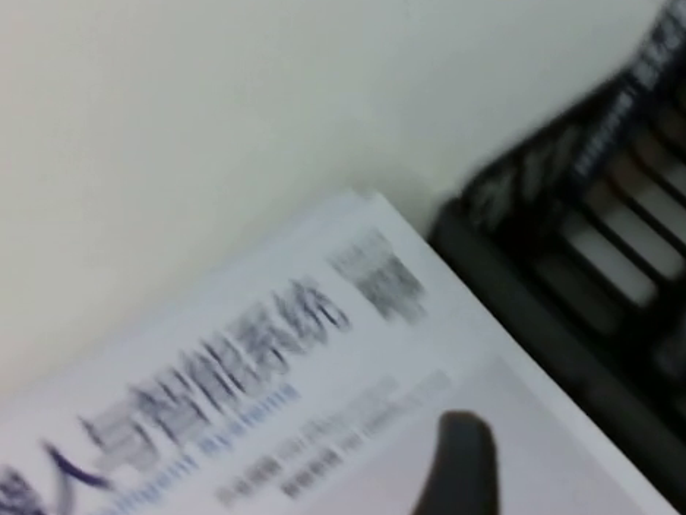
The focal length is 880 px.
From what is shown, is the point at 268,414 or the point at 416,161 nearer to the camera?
the point at 268,414

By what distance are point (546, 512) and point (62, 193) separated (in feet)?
0.84

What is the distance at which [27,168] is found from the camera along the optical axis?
420 millimetres

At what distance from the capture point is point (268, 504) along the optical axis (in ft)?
0.98

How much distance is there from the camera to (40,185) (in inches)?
16.42

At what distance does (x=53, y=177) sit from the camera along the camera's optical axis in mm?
420

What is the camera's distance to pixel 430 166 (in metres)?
0.44

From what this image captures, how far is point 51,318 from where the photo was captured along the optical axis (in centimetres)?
38.7

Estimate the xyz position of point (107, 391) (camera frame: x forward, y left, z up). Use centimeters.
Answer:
(33.5, 8.7, -4.9)

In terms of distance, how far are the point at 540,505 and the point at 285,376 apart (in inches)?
3.94

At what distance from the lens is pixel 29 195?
41.4 centimetres

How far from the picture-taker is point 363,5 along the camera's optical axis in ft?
1.59

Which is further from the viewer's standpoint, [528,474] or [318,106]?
[318,106]

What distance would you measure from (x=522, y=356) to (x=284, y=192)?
0.486 feet

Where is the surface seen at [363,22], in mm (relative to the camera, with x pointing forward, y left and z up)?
(480, -11, 128)

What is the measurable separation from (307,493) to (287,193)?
0.17m

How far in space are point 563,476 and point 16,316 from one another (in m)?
0.23

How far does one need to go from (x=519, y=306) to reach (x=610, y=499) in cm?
7.4

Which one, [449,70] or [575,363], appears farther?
[449,70]

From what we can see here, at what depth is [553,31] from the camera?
48.8 centimetres

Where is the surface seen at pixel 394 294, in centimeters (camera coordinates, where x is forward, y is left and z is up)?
(34.1, -2.0, -1.4)
